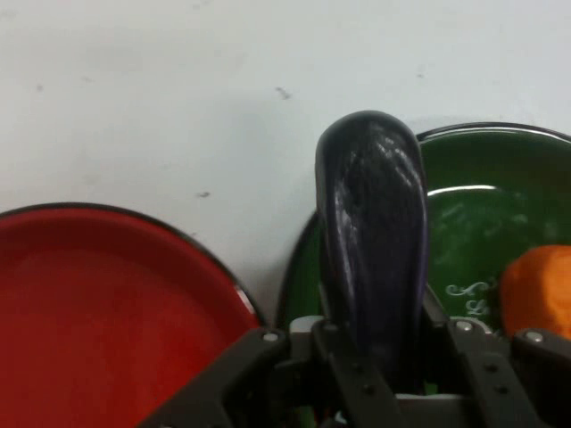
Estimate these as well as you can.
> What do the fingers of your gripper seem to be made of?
They seem to be made of black plastic with metal screws.
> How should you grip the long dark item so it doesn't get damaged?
Gently but firmly, without squeezing hard.
> Given the eggplant at pixel <374, 232> and the green plate at pixel <500, 170>, return the one farther from the camera.
green plate
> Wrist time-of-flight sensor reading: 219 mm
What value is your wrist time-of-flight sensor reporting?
219 mm
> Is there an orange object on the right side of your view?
Yes, there is an orange object on the right.
